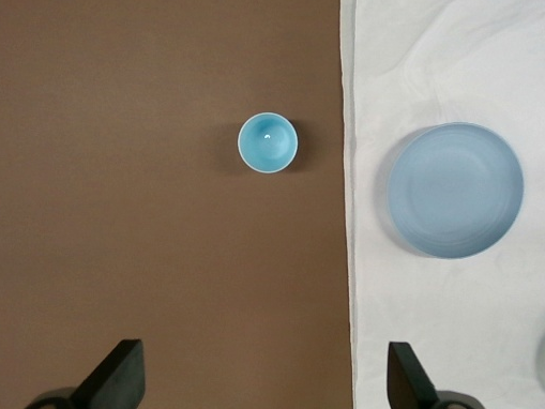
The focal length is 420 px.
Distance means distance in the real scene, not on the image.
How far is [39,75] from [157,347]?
45.1 cm

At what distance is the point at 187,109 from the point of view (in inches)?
24.23

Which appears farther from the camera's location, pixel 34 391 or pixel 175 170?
pixel 34 391

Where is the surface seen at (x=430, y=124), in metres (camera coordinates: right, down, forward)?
(0.230, -0.115, 0.591)

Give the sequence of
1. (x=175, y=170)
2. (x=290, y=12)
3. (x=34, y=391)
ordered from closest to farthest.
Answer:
(x=290, y=12) → (x=175, y=170) → (x=34, y=391)

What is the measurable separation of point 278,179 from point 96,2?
0.36 metres

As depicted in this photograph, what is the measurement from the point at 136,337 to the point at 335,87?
1.639 ft

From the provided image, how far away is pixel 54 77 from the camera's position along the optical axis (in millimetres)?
620

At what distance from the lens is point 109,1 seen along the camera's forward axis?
0.60m

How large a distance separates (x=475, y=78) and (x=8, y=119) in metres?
0.69

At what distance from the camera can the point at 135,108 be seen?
2.032 ft

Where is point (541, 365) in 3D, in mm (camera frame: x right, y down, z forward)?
(429, 257, 634)

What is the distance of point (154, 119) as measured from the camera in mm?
620

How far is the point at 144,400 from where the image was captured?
2.265 ft

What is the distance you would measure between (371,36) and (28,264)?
62.6 cm

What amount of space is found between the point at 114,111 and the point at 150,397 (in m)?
0.46

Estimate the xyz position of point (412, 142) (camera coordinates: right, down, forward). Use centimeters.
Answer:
(20.1, -8.8, 58.7)

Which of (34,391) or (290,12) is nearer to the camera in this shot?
(290,12)

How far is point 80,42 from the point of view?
609 millimetres

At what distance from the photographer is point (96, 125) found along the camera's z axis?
0.63 meters

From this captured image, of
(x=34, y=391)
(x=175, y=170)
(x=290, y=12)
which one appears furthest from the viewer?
(x=34, y=391)

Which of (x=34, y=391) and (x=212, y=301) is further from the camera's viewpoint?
(x=34, y=391)

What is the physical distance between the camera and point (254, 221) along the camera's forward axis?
63.5 cm
